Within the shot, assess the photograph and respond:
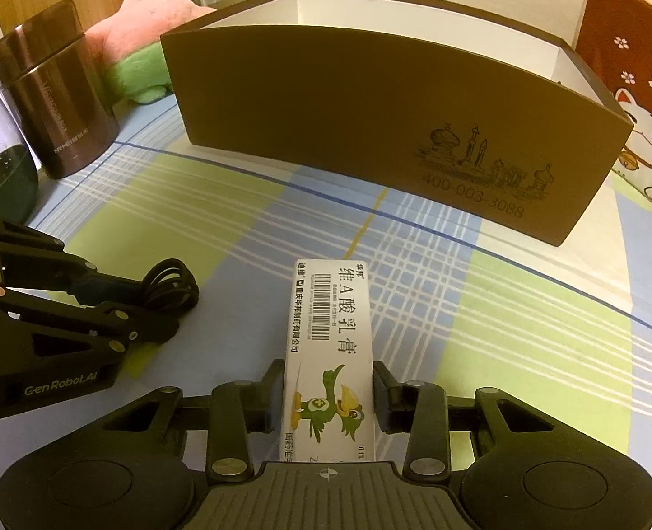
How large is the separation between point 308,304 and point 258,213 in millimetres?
116

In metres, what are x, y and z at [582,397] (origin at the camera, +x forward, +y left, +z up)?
(0.150, -0.157, -0.078)

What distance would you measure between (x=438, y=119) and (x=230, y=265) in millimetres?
162

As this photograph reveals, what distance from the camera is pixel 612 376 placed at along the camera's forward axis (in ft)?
0.509

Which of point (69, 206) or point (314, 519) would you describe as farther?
point (69, 206)

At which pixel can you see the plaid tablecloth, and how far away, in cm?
[509,337], 17.8 cm

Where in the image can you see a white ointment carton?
(329, 319)

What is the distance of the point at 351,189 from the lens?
0.254 meters

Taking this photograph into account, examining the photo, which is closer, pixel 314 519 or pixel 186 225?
pixel 314 519

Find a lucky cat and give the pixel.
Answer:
(645, 111)

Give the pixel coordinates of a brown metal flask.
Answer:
(53,89)

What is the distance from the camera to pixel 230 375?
6.62 inches

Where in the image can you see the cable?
(173,283)

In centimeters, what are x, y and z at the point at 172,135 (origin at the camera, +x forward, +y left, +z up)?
(31.6, 16.3, 14.0)

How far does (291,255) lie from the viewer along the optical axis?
21.6 centimetres

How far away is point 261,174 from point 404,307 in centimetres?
15.8

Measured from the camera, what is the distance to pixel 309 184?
0.845ft

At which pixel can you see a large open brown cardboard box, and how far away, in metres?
(374, 111), 0.204 metres

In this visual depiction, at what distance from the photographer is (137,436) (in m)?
0.059

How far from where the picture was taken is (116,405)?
15.3cm

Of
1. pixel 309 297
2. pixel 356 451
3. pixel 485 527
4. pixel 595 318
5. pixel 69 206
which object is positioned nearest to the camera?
pixel 485 527

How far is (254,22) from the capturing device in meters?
0.304

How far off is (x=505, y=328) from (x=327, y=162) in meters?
0.177
